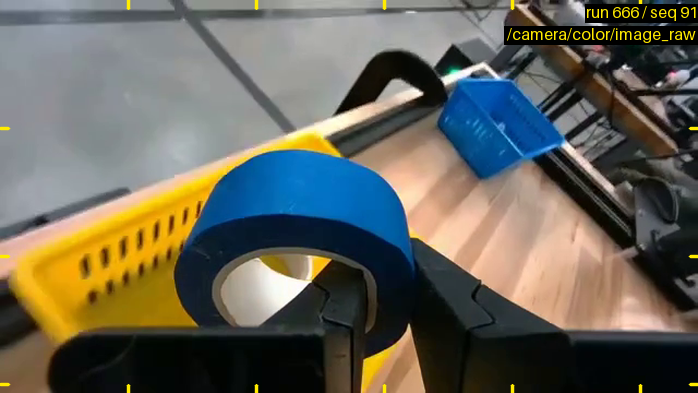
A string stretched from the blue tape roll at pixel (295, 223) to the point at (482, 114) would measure 344mm.
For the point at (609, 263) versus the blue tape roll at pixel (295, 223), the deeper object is the point at (609, 263).
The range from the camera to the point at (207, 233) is 78mm.
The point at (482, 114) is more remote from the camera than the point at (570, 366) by 335mm.
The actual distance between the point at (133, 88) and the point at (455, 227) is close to 1410mm.
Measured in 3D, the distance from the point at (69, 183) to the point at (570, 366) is 1289mm.
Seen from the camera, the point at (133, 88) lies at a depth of 1308mm.
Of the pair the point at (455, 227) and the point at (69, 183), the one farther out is the point at (69, 183).
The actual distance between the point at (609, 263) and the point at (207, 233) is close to 520mm.
